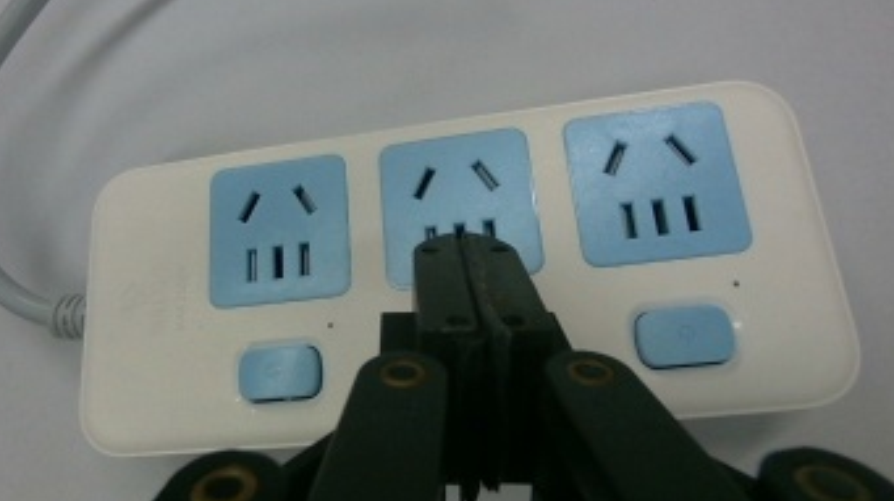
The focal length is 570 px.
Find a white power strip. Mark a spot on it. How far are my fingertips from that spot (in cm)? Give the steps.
Where the fingertips would meet: at (462, 279), depth ≈ 11.4 cm
White power strip: at (643, 192), depth ≈ 12.1 cm
Ahead = object depth - fingertip depth = 12.1 - 11.4 = 0.7 cm
Right of the fingertips ≈ 3.9 cm
Down from the fingertips ≈ -1.8 cm
Distance = √(ahead² + right² + down²) = √(0.7² + 3.9² + (-1.8)²) = 4.4 cm
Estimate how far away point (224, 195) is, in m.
0.138
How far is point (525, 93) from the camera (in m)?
0.164
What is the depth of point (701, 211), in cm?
11.8
